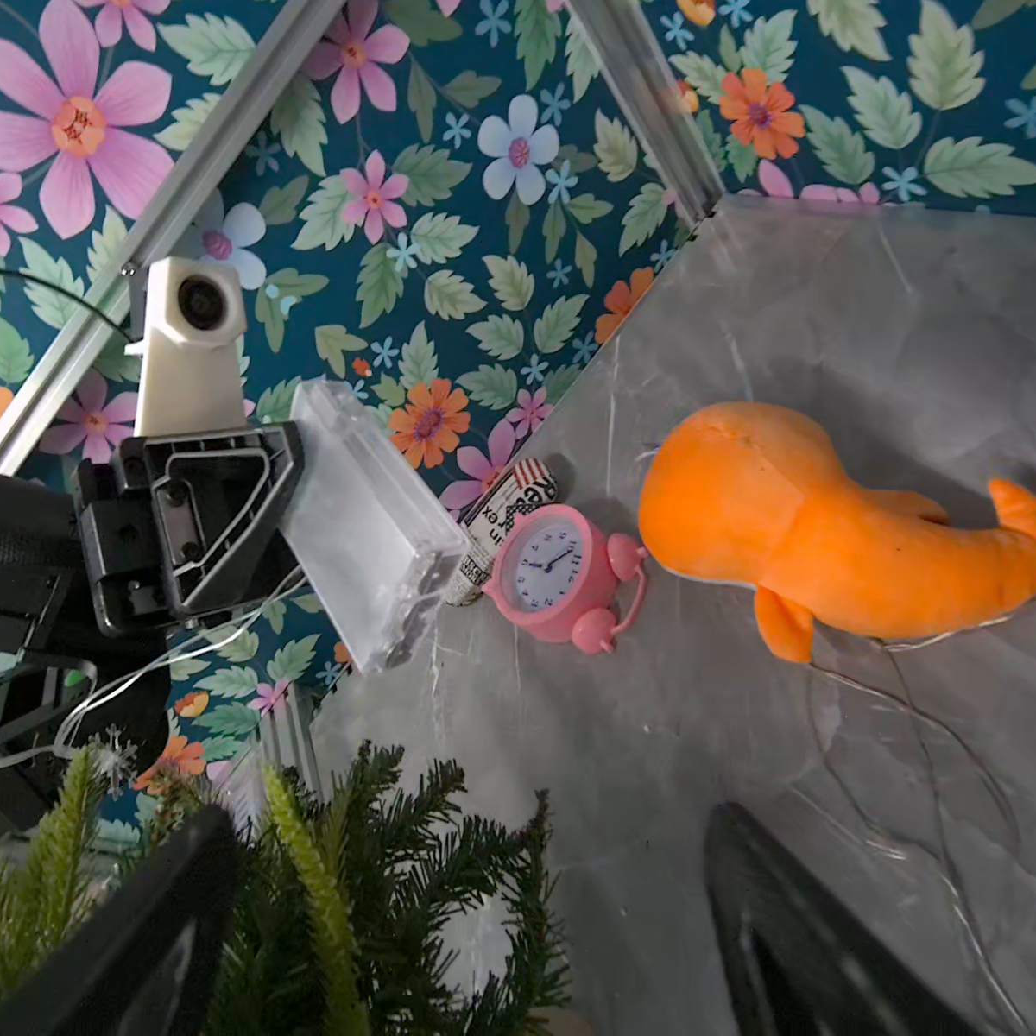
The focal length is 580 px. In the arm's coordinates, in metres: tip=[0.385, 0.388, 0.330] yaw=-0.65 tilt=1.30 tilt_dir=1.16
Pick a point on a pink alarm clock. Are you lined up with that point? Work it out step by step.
Pink alarm clock: at (561, 570)
Spot straight below the gripper: (892, 1002)
Offset right in the picture ≈ -0.118 m
Offset up in the picture ≈ 0.269 m
Picture right, in the arm's axes = (cos(yaw), sin(yaw)) = (cos(-0.65), sin(-0.65)) = (0.796, -0.605)
Picture up, in the arm's axes = (-sin(yaw), cos(yaw)) = (0.605, 0.796)
Move = offset right × picture right + offset up × picture up = -0.118 × (0.796, -0.605) + 0.269 × (0.605, 0.796) = (0.069, 0.286) m
New position = tip + move = (0.385, 0.388) + (0.069, 0.286) = (0.454, 0.674) m
Distance to move = √(0.069² + 0.286²) = 0.294 m
Lined up (within 0.02 m)? 0.294 ≥ 0.02, so no
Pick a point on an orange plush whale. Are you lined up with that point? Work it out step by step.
Orange plush whale: at (757, 515)
Spot straight below the gripper: (892, 1002)
Offset right in the picture ≈ 0.038 m (measured in the arm's xy plane; from this camera angle, the point appears left of the landing spot)
Offset up in the picture ≈ 0.196 m
Picture right, in the arm's axes = (cos(yaw), sin(yaw)) = (cos(-0.65), sin(-0.65)) = (0.796, -0.605)
Picture up, in the arm's axes = (-sin(yaw), cos(yaw)) = (0.605, 0.796)
Move = offset right × picture right + offset up × picture up = 0.038 × (0.796, -0.605) + 0.196 × (0.605, 0.796) = (0.149, 0.133) m
New position = tip + move = (0.385, 0.388) + (0.149, 0.133) = (0.534, 0.521) m
Distance to move = √(0.149² + 0.133²) = 0.200 m
Lined up (within 0.02 m)? 0.200 ≥ 0.02, so no
